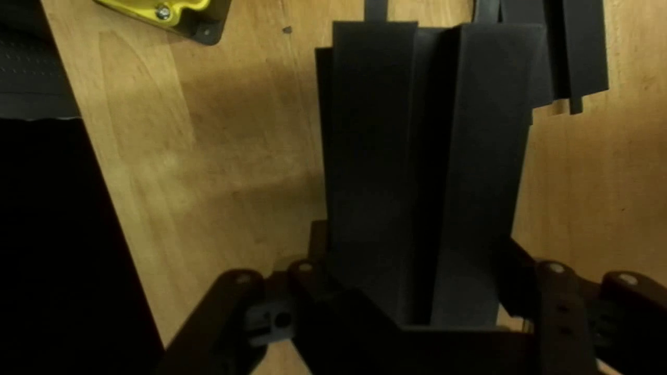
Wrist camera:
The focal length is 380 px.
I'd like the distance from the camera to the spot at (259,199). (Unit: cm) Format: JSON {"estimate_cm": 28.3}
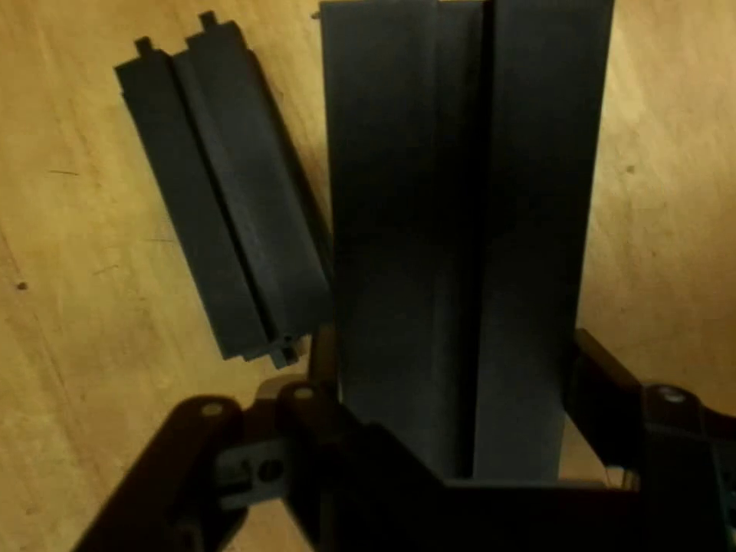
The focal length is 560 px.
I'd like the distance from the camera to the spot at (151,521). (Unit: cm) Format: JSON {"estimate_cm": 8.3}
